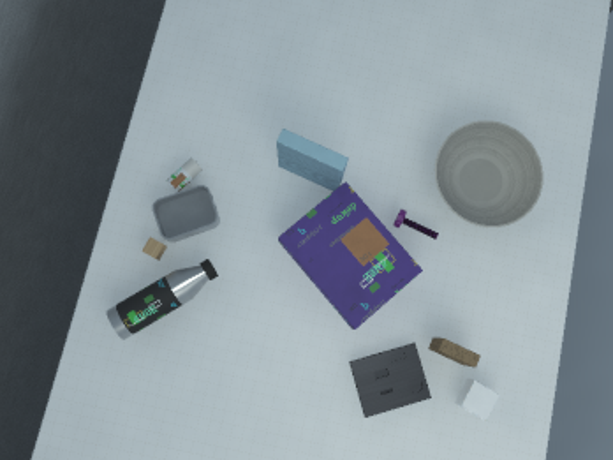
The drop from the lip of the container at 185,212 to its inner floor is 0.028 metres.
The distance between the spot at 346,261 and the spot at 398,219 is 0.109 metres.
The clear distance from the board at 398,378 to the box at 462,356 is 0.018 metres.
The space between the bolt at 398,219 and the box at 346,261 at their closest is 0.018 metres.
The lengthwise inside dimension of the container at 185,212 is 0.083 metres.
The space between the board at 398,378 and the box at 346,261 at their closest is 0.043 metres.
